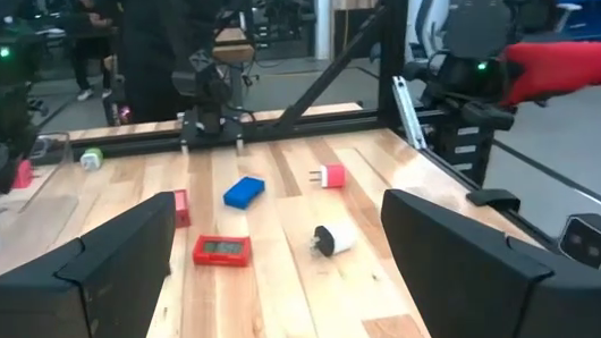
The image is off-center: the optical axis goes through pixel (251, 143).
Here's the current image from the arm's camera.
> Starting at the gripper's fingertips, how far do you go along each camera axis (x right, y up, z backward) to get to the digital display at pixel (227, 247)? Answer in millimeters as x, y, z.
-37, -103, -318
